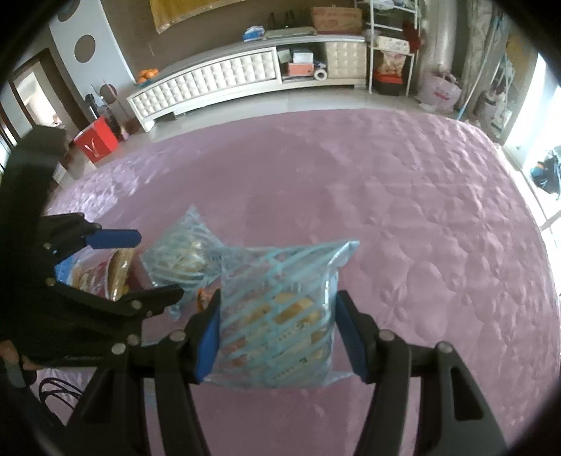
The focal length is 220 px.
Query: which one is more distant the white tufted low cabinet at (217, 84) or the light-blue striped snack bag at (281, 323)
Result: white tufted low cabinet
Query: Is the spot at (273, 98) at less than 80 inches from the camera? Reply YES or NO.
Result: YES
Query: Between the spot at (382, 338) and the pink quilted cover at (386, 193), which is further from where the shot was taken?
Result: pink quilted cover at (386, 193)
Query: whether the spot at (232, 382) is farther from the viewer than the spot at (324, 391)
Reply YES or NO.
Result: NO
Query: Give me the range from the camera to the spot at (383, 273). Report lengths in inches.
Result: 6.5
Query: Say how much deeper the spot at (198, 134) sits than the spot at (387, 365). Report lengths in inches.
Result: 10.4
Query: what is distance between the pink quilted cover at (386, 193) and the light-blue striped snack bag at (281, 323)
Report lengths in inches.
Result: 7.1
